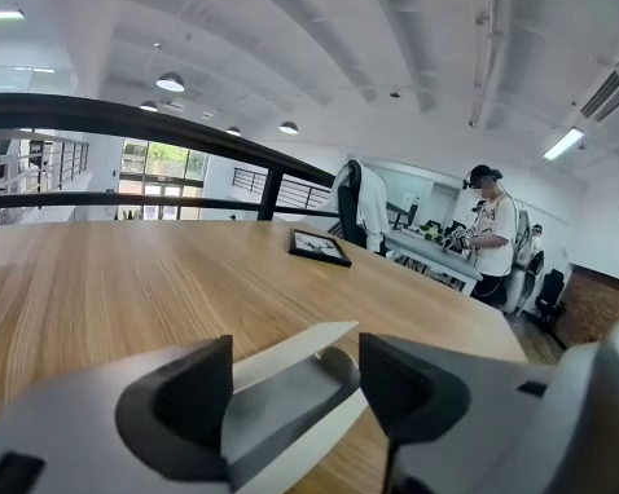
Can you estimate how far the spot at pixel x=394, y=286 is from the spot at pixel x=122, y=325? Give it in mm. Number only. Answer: 456
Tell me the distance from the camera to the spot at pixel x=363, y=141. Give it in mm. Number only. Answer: 4293
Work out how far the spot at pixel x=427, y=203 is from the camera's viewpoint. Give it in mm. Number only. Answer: 4479
